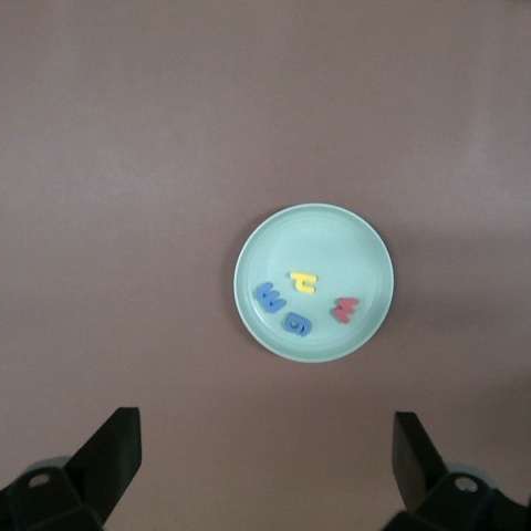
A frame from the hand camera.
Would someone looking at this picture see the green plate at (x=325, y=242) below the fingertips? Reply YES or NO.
NO

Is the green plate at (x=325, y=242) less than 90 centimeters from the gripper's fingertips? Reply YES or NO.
YES

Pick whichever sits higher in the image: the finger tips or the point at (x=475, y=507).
the finger tips

